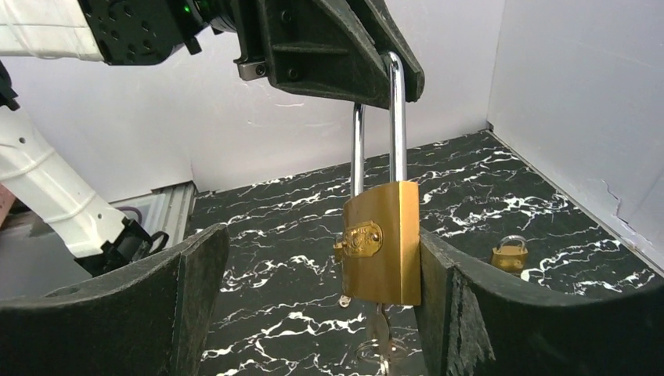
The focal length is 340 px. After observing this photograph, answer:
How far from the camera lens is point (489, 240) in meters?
0.563

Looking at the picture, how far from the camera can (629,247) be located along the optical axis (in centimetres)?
51.8

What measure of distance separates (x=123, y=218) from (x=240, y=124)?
0.330m

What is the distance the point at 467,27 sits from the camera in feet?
2.316

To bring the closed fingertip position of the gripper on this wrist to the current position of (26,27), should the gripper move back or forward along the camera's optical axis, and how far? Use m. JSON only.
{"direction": "forward", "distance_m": 0.115}

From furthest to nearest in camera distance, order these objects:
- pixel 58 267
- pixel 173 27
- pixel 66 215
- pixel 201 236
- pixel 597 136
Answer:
pixel 58 267, pixel 597 136, pixel 66 215, pixel 173 27, pixel 201 236

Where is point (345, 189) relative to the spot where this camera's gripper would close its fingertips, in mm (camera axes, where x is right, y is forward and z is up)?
(35, 564, 22)

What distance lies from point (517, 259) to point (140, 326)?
0.528 m

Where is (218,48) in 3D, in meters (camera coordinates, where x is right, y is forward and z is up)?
(-0.212, 0.630, 0.267)

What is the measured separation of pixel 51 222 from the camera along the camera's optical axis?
416 millimetres

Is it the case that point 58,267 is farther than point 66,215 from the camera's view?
Yes

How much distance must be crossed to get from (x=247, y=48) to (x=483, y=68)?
72.8 centimetres

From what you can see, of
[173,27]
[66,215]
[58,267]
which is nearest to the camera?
[173,27]

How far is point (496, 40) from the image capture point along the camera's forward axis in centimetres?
73.8

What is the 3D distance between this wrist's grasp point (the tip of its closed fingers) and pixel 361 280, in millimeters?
30

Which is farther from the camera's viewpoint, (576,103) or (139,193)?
(139,193)

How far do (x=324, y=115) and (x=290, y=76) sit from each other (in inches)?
22.79

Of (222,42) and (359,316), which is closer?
(359,316)

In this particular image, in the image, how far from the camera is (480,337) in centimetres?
7.5

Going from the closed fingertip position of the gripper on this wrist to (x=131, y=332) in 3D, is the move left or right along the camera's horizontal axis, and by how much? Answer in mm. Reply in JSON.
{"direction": "left", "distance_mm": 37}

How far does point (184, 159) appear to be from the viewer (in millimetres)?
758

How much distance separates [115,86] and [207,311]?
671 mm

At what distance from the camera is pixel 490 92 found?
0.814 metres

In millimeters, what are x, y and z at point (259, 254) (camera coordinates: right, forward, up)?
(-130, 603, -111)

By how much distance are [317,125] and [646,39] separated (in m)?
0.563

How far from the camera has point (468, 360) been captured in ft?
0.267

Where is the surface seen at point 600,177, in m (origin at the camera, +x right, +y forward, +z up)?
(0.458, 0.573, 0.024)
